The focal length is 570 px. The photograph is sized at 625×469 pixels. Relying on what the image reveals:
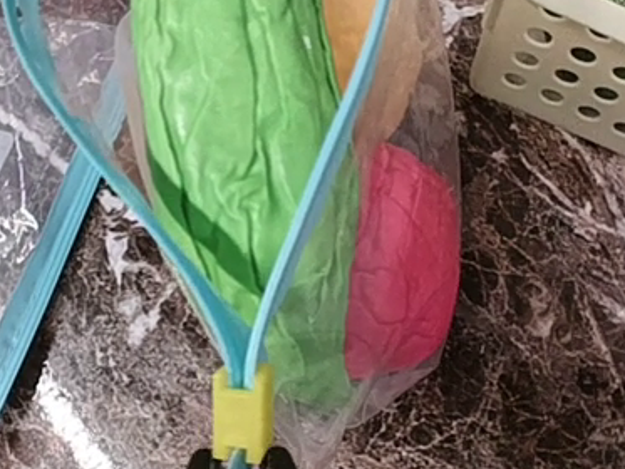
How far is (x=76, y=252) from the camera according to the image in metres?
0.204

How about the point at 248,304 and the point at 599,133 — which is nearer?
the point at 248,304

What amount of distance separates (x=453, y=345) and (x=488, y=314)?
17mm

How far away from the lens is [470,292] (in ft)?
0.640

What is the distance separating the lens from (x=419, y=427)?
0.609ft

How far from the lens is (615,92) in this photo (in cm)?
16.6

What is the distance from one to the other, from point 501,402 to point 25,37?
178 mm

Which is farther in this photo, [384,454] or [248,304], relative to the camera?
[384,454]

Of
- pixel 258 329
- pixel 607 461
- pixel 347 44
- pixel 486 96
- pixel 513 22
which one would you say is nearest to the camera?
pixel 258 329

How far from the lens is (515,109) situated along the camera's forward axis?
0.688 feet

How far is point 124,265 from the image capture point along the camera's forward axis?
7.97 inches

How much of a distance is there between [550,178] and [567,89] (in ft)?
0.127

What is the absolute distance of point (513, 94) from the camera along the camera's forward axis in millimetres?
195

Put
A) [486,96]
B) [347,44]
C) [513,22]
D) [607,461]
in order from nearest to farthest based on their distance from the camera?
[347,44], [513,22], [607,461], [486,96]

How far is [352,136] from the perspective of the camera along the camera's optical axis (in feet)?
0.324

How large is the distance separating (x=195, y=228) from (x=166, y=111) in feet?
0.072

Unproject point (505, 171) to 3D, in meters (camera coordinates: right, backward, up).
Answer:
(0.072, -0.204, 0.022)

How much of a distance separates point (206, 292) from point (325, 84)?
1.71 inches

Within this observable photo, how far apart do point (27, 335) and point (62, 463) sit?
0.162 feet

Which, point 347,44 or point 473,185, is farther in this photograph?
point 473,185

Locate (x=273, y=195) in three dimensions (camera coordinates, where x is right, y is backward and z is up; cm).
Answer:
(-0.7, -10.0, 0.7)

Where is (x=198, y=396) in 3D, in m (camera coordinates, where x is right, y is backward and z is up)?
(-0.038, -0.191, -0.056)

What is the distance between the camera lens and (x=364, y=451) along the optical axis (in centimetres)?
18.5
